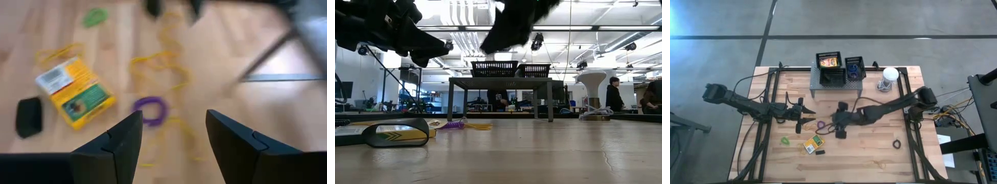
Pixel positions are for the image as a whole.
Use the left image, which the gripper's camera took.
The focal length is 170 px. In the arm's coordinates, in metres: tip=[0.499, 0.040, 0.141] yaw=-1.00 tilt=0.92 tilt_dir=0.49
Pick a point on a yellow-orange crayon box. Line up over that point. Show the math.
Yellow-orange crayon box: pixel (76, 92)
Spot straight below the gripper: (159, 158)
Offset right in the picture ≈ -0.127 m
Offset up in the picture ≈ 0.086 m
Picture right, in the arm's axes = (cos(yaw), sin(yaw)) = (cos(-1.00), sin(-1.00)) = (0.540, -0.841)
Picture up, in the arm's axes = (-sin(yaw), cos(yaw)) = (0.841, 0.540)
Move = offset right × picture right + offset up × picture up = -0.127 × (0.540, -0.841) + 0.086 × (0.841, 0.540) = (0.004, 0.153) m
New position = tip + move = (0.499, 0.040) + (0.004, 0.153) = (0.503, 0.193) m
Length of the move = √(0.004² + 0.153²) = 0.153 m
Lined up before the move (within 0.02 m)? 0.153 ≥ 0.02, so no
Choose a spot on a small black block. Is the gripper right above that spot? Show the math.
Small black block: pixel (28, 117)
Spot straight below the gripper: (159, 158)
Offset right in the picture ≈ -0.169 m
Offset up in the picture ≈ 0.040 m
Picture right, in the arm's axes = (cos(yaw), sin(yaw)) = (cos(-1.00), sin(-1.00)) = (0.540, -0.841)
Picture up, in the arm's axes = (-sin(yaw), cos(yaw)) = (0.841, 0.540)
Move = offset right × picture right + offset up × picture up = -0.169 × (0.540, -0.841) + 0.040 × (0.841, 0.540) = (-0.058, 0.164) m
New position = tip + move = (0.499, 0.040) + (-0.058, 0.164) = (0.441, 0.204) m
Length of the move = √((-0.058)² + 0.164²) = 0.174 m
Lined up (within 0.02 m)? 0.174 ≥ 0.02, so no
